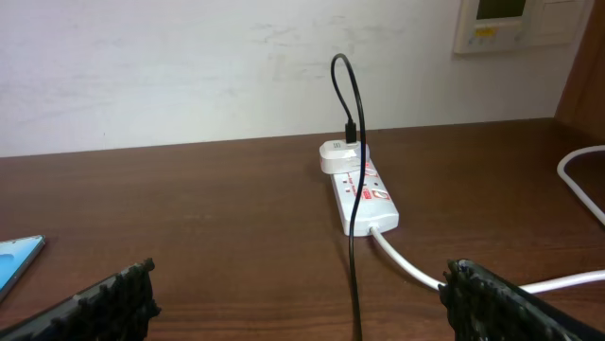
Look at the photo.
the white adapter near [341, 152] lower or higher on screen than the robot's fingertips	higher
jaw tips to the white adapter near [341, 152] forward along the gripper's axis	322mm
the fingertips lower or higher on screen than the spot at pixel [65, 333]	higher
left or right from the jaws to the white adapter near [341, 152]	right
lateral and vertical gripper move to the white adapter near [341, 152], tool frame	right 55mm / down 83mm
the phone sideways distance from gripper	left 329mm
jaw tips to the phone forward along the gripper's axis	211mm
